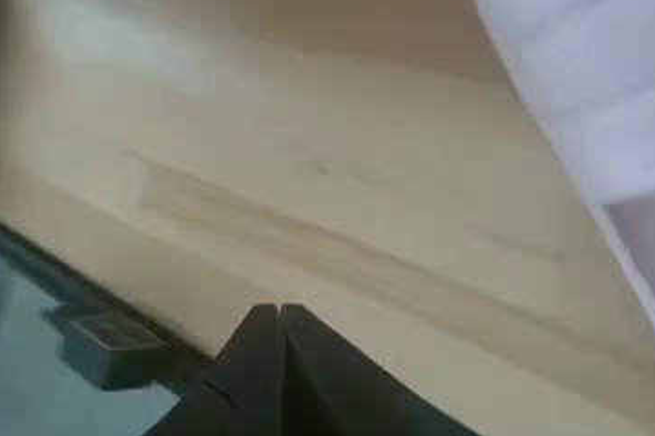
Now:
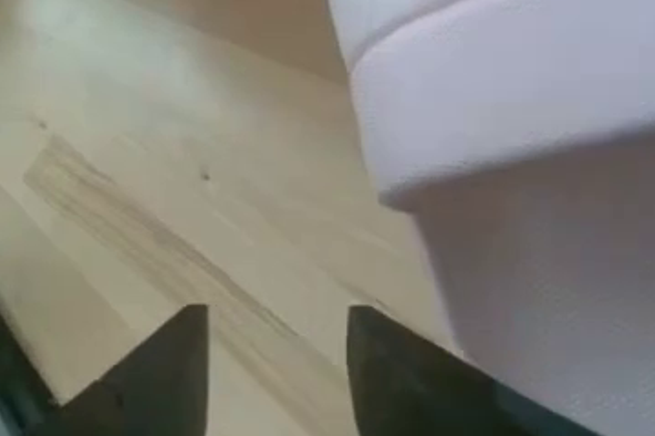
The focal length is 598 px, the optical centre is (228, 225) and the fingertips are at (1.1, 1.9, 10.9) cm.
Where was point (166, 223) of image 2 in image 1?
[298, 216]
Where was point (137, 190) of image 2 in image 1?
[259, 194]
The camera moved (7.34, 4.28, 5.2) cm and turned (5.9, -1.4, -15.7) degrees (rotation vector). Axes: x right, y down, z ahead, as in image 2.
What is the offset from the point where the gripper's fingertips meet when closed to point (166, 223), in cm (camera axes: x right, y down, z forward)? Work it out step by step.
In image 1: (298, 216)
Lens distortion: small
With the camera's turn undone = (298, 216) rotated by (-5.9, 1.4, 15.7) degrees = (304, 299)
Disparity in x = 304 - 166 = 138 px
Pixels from centre = 304 - 228 = 76 px
Depth = (focal length * move right - pixels from centre * move ahead) / disparity = (598 * 7.34 - 76 * 5.2) / 138 = (4389.32 - 395.2) / 138 = 3994.12 / 138 = 28.9 cm
Right of the camera = (x - centre x) * depth / focal length = (166 - 228) * 28.9 / 598 = -3.0 cm
Down from the camera = (y - centre y) * depth / focal length = (223 - 225) * 28.9 / 598 = -0.1 cm
Offset = (right, down, depth) - fingertips = (-3.0, -0.1, 28.9) - (1.1, 1.9, 10.9) = (-4.1, -2.0, 18.0) cm
Would the fingertips close on that exact spot? no
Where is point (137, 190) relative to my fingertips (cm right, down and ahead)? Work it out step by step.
In image 1: (259, 194)
Lens distortion: small
With the camera's turn undone = (259, 194) rotated by (-5.9, 1.4, 15.7) degrees = (272, 266)
Disparity in x = 272 - 137 = 135 px
Pixels from centre = 272 - 228 = 44 px
Depth = (focal length * move right - pixels from centre * move ahead) / disparity = (598 * 7.34 - 44 * 5.2) / 135 = (4389.32 - 228.8) / 135 = 4160.52 / 135 = 30.8 cm
Right of the camera = (x - centre x) * depth / focal length = (137 - 228) * 30.8 / 598 = -4.7 cm
Down from the camera = (y - centre y) * depth / focal length = (190 - 225) * 30.8 / 598 = -1.8 cm
Offset = (right, down, depth) - fingertips = (-4.7, -1.8, 30.8) - (1.1, 1.9, 10.9) = (-5.8, -3.7, 19.9) cm
Would the fingertips close on that exact spot? no
